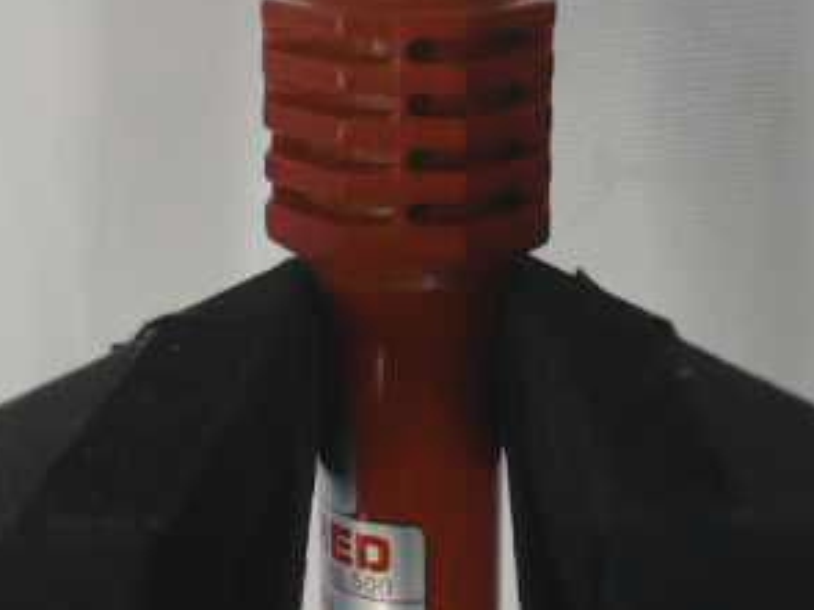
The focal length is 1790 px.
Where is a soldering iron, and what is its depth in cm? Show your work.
Pixel: (404, 454)
Endpoints: (269, 190), (550, 190)
Span in the image = 550 − 269 = 281 px
Actual span ≈ 2.4 cm
Distance = focal length × actual span / span in the image = 1790 × 2.4 / 281 = 15.3 cm
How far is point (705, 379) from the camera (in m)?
0.109
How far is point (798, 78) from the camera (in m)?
0.215
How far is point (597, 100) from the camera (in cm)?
21.2
